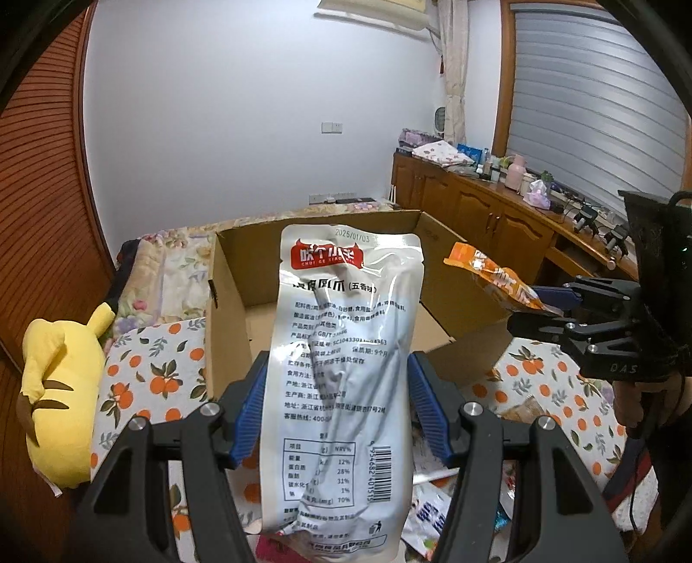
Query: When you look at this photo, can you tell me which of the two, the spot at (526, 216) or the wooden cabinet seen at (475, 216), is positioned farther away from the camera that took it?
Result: the wooden cabinet seen at (475, 216)
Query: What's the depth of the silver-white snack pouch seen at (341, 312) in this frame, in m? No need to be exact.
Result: 0.11 meters
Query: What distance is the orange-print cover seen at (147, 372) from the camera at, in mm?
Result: 257 millimeters
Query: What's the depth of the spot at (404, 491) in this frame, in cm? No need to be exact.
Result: 8 centimeters
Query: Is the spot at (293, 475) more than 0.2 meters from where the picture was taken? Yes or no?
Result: no
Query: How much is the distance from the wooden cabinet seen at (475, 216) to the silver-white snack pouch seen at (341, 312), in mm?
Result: 1651 millimeters
